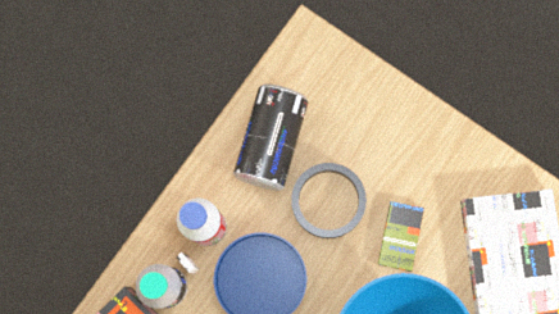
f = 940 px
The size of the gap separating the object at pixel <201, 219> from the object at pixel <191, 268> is 1.8 centimetres.
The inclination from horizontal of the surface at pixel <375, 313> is 54 deg.
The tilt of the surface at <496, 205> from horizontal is 0 deg.
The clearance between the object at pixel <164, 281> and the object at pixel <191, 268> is 1.0 centimetres.
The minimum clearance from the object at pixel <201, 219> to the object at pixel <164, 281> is 4.0 centimetres.
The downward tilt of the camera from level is 81 deg.
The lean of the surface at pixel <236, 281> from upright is 90 deg.
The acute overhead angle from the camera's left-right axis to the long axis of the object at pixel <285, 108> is 74 deg.
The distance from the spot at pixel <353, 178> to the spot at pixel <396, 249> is 10.4 centimetres.
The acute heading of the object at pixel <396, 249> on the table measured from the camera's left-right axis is 78 deg.
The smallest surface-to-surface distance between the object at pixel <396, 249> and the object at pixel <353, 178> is 3.0 centimetres.
